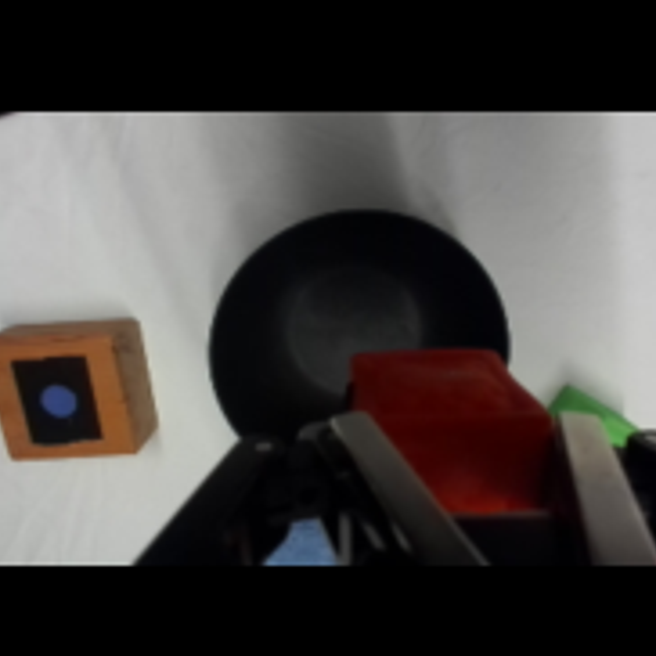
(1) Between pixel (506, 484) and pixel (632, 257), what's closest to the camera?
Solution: pixel (506, 484)
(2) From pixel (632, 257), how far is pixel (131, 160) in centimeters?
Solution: 33.8
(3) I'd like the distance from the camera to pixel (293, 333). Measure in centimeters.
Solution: 30.8
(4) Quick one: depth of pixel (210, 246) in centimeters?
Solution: 29.9
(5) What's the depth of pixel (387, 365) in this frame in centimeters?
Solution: 14.3
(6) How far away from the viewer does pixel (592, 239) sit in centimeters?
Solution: 29.1
